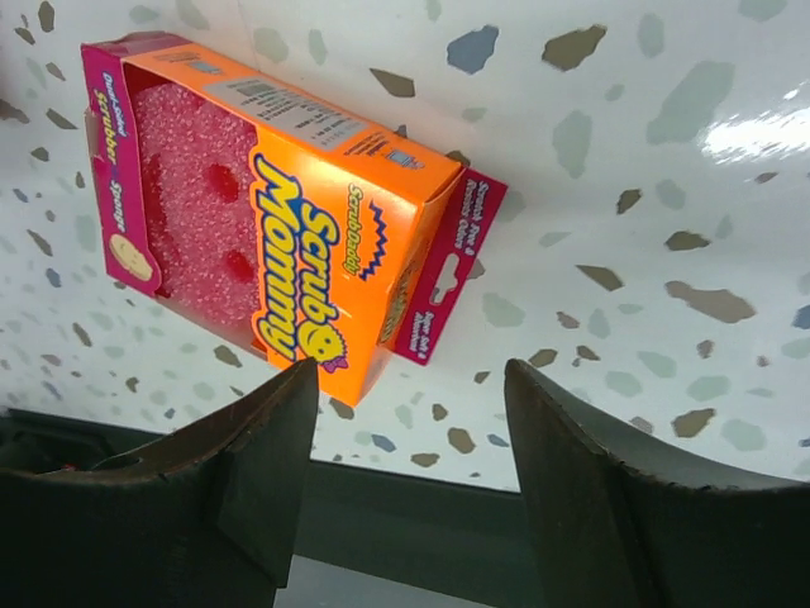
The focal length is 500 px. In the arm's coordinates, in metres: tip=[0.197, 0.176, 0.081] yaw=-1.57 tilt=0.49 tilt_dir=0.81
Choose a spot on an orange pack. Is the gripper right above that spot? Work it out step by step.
Orange pack: pixel (349, 196)
Going straight down, the gripper lands at: (475, 269)
Error right in the picture ≈ -0.032 m
Error up in the picture ≈ 0.041 m
Picture right, in the arm's axes = (cos(yaw), sin(yaw)) = (cos(-1.57), sin(-1.57)) = (0.001, -1.000)
Picture up, in the arm's axes = (-sin(yaw), cos(yaw)) = (1.000, 0.001)
Move = error right * picture right + error up * picture up = -0.032 * (0.001, -1.000) + 0.041 * (1.000, 0.001) = (0.041, 0.032) m
New position = tip + move = (0.197, 0.176) + (0.041, 0.032) = (0.238, 0.208) m
Length of the move = sqrt(0.041^2 + 0.032^2) = 0.052 m
Lined up (within 0.02 m)? 0.052 >= 0.02, so no
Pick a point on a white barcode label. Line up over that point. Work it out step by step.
White barcode label: pixel (319, 126)
Going straight down, the gripper lands at: (475, 269)
Error right in the picture ≈ -0.052 m
Error up in the picture ≈ 0.058 m
Picture right, in the arm's axes = (cos(yaw), sin(yaw)) = (cos(-1.57), sin(-1.57)) = (0.001, -1.000)
Picture up, in the arm's axes = (-sin(yaw), cos(yaw)) = (1.000, 0.001)
Move = error right * picture right + error up * picture up = -0.052 * (0.001, -1.000) + 0.058 * (1.000, 0.001) = (0.058, 0.052) m
New position = tip + move = (0.197, 0.176) + (0.058, 0.052) = (0.255, 0.228) m
Length of the move = sqrt(0.058^2 + 0.052^2) = 0.078 m
Lined up to begin with (within 0.02 m)? 0.078 >= 0.02, so no
